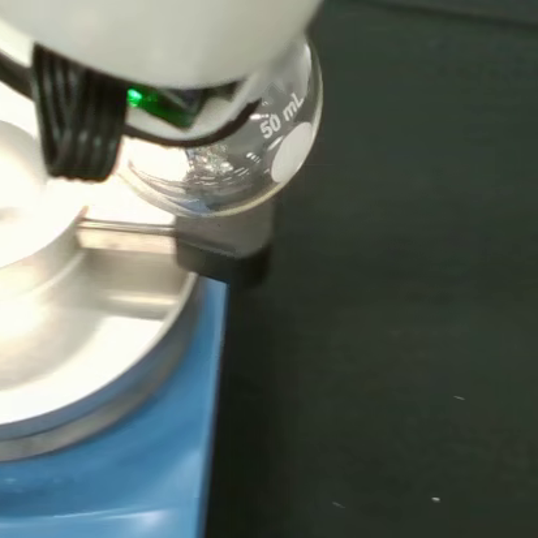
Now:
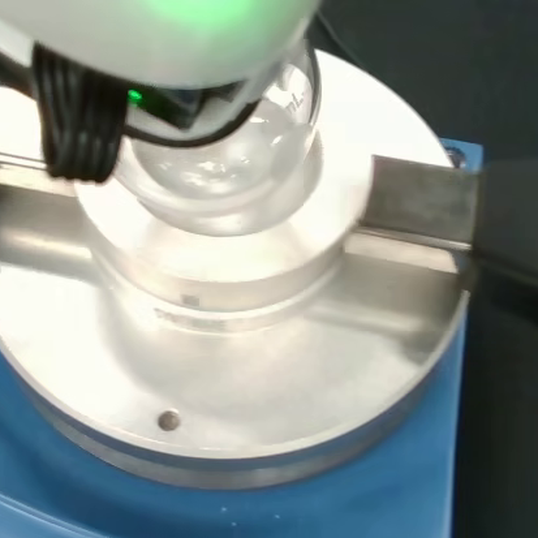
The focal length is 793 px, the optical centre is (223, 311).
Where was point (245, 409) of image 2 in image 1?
[5, 384]
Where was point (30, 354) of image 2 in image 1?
out of view
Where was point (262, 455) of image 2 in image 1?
[18, 419]
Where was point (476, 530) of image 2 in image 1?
[267, 483]
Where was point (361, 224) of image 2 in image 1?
[83, 220]
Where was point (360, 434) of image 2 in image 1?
[111, 395]
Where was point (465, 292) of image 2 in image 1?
[192, 269]
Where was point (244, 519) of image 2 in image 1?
[27, 483]
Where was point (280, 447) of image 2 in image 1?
[34, 411]
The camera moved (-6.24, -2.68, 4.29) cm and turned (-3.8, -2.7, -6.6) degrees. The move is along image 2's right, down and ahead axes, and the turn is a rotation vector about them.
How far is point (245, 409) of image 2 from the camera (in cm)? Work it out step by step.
Same point in image 1: (5, 384)
Lens distortion: small
With the camera's turn undone = (5, 384) rotated by (3.8, 2.7, 6.6) degrees = (41, 308)
Shift in x = 41 - 245 = -204 px
Pixels from centre = 41 - 223 = -182 px
Depth = (focal length * move right - pixels from centre * move ahead) / shift = (793 * (-6.24) - (-182) * 4.29) / (-204) = (-4948.32 - (-780.78)) / (-204) = -4167.54 / (-204) = 20.4 cm
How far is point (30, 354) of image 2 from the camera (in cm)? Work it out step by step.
Same point in image 1: out of view, so can't triangulate
Estimated depth ~ 20.9 cm
